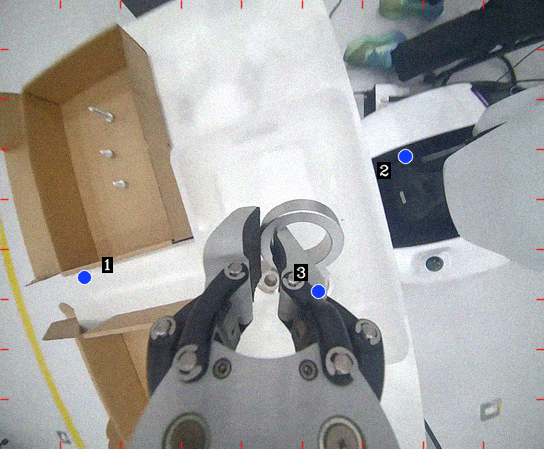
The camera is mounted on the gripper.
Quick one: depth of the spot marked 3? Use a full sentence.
Seen from the camera, the spot marked 3 lies at a depth of 8.7 centimetres.
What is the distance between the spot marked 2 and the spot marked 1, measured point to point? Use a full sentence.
The distance from the spot marked 2 to the spot marked 1 is 88.8 centimetres.
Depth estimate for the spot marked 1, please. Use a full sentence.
The range from the camera to the spot marked 1 is 37.4 centimetres.
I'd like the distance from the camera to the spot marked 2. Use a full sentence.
From where the picture was taken, the spot marked 2 is about 62.2 centimetres away.
